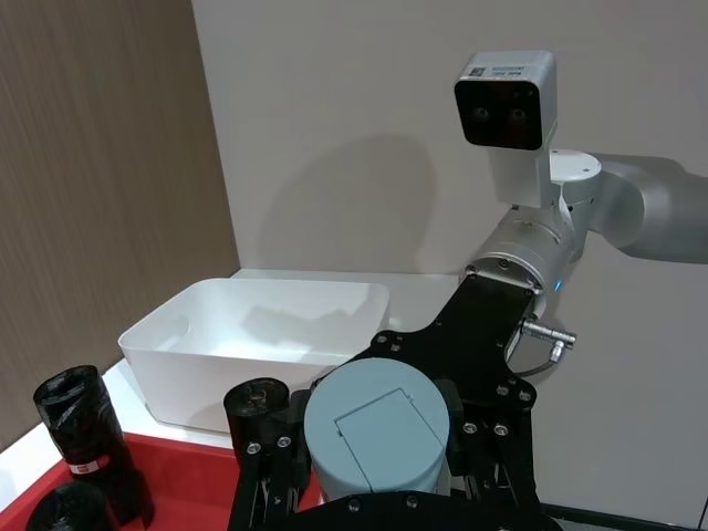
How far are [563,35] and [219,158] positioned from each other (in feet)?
2.209

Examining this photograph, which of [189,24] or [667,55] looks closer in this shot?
[667,55]

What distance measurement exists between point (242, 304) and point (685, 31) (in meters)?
0.776

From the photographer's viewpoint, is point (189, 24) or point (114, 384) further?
point (189, 24)

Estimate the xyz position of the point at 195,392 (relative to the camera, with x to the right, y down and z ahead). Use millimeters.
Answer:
(-180, 147, 486)

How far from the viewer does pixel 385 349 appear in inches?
9.28

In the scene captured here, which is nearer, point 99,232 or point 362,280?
point 99,232

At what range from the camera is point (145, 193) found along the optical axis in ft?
2.351

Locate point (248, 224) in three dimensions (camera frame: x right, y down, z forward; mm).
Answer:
(-236, -80, 957)

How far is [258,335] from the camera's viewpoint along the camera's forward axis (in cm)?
66.5

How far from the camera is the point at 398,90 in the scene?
77.3 centimetres

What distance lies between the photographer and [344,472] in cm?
14.6

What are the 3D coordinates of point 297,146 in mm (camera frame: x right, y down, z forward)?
(-117, -225, 862)

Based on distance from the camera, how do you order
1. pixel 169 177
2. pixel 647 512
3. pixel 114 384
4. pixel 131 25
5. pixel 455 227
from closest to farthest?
pixel 114 384, pixel 131 25, pixel 169 177, pixel 455 227, pixel 647 512

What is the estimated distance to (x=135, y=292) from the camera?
70.5cm

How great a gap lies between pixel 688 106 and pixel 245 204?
2.677ft

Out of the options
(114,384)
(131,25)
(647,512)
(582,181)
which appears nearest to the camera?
(582,181)

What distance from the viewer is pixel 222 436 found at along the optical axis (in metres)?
0.507

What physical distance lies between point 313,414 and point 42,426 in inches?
22.31

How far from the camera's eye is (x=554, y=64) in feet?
0.650

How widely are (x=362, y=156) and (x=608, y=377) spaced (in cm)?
68.7

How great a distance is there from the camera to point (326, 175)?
34.22 inches

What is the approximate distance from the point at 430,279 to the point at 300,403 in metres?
0.735
